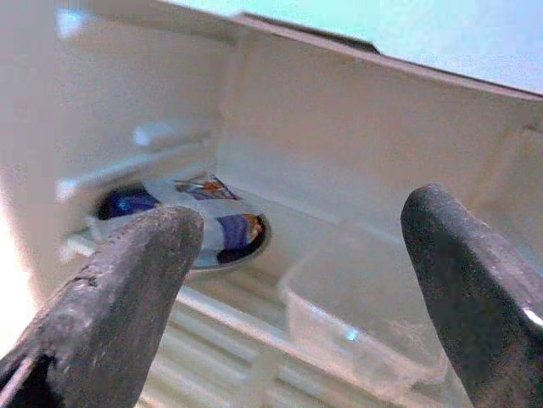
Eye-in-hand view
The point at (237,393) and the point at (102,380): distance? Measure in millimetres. approximately 344 millimetres
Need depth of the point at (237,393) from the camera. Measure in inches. approximately 14.1 inches
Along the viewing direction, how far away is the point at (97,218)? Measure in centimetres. approximately 29.2 centimetres
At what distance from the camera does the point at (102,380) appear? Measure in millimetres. approximately 59 millimetres
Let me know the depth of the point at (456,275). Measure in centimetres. approximately 7.4 centimetres
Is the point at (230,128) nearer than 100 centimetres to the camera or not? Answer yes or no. yes
